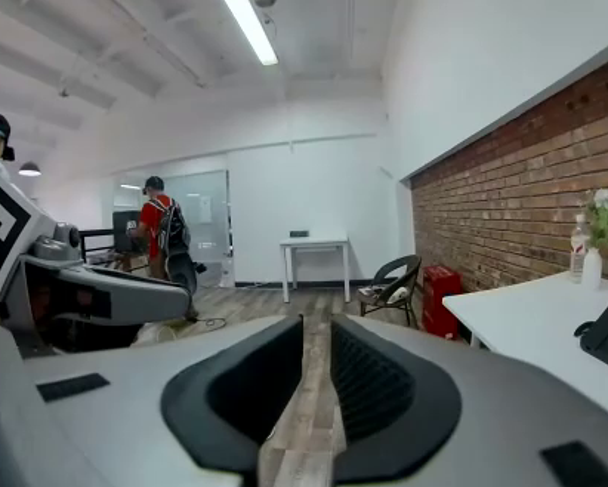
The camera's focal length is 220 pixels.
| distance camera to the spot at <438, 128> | 1.38 m |
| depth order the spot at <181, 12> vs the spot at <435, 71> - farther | the spot at <181, 12> |
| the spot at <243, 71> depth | 2.95 m |
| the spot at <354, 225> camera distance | 3.08 m |
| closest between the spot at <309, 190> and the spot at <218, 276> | the spot at <309, 190> |
